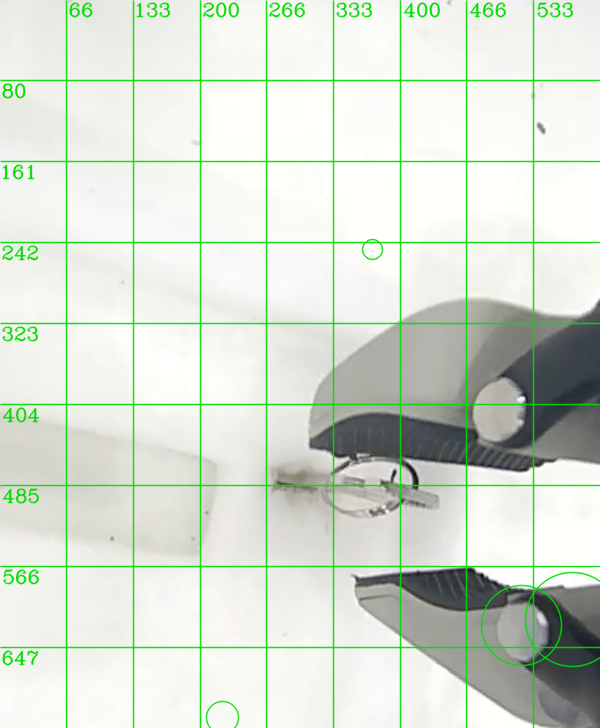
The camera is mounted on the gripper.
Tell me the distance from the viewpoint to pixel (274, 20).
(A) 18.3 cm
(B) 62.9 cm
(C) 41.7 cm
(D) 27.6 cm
A
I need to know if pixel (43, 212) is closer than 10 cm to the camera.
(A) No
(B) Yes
A
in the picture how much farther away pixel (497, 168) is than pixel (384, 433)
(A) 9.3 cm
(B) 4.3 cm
A
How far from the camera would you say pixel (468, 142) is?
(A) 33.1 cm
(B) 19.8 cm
B
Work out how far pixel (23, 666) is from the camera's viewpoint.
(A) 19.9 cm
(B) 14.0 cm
B
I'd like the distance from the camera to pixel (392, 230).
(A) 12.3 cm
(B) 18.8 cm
B
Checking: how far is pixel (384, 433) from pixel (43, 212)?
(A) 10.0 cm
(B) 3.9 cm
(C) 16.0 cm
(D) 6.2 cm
A
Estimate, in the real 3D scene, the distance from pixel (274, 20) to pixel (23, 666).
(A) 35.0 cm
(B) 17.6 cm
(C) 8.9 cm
B
